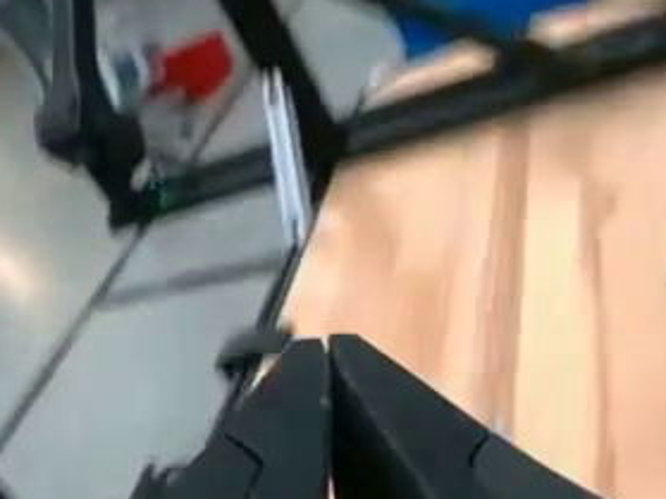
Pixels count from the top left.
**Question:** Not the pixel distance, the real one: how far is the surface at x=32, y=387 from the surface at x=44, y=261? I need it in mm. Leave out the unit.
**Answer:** 857

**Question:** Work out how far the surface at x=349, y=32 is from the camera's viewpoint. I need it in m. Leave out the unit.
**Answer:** 3.343

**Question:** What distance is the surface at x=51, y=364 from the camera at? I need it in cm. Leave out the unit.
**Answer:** 250.2

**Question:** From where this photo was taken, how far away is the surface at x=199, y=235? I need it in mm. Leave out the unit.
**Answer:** 2818

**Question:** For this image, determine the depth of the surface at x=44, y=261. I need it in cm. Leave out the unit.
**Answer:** 313.1

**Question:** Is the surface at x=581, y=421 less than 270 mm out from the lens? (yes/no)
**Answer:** no

